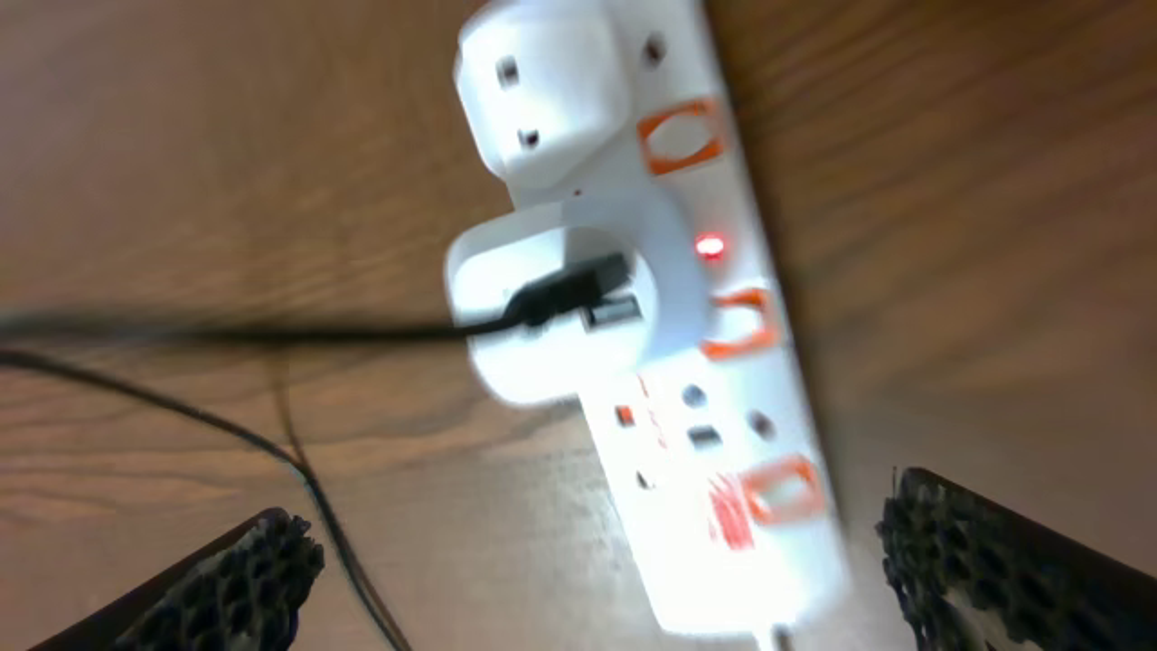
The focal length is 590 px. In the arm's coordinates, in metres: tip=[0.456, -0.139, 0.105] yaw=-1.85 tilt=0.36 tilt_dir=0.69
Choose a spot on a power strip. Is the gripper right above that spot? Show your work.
Power strip: pixel (700, 418)
Going straight down, the gripper lands at: (659, 377)
Offset right in the picture ≈ 0.013 m
Offset up in the picture ≈ -0.013 m
Picture right, in the arm's axes = (cos(yaw), sin(yaw)) = (cos(-1.85), sin(-1.85)) = (-0.276, -0.961)
Picture up, in the arm's axes = (-sin(yaw), cos(yaw)) = (0.961, -0.276)
Move = offset right * picture right + offset up * picture up = 0.013 * (-0.276, -0.961) + (-0.013) * (0.961, -0.276) = (-0.016, -0.009) m
Target = tip + move = (0.456, -0.139) + (-0.016, -0.009) = (0.440, -0.148) m
Length of the move = sqrt((-0.016)^2 + (-0.009)^2) = 0.018 m
Lined up (within 0.02 m)? 0.018 < 0.02, so yes
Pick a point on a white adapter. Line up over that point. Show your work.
White adapter: pixel (536, 364)
Going straight down, the gripper lands at: (659, 377)
Offset right in the picture ≈ -0.028 m
Offset up in the picture ≈ 0.010 m
Picture right, in the arm's axes = (cos(yaw), sin(yaw)) = (cos(-1.85), sin(-1.85)) = (-0.276, -0.961)
Picture up, in the arm's axes = (-sin(yaw), cos(yaw)) = (0.961, -0.276)
Move = offset right * picture right + offset up * picture up = -0.028 * (-0.276, -0.961) + 0.010 * (0.961, -0.276) = (0.017, 0.024) m
Target = tip + move = (0.456, -0.139) + (0.017, 0.024) = (0.473, -0.115) m
Length of the move = sqrt(0.017^2 + 0.024^2) = 0.029 m
Lined up before moving (within 0.02 m)? 0.029 >= 0.02, so no
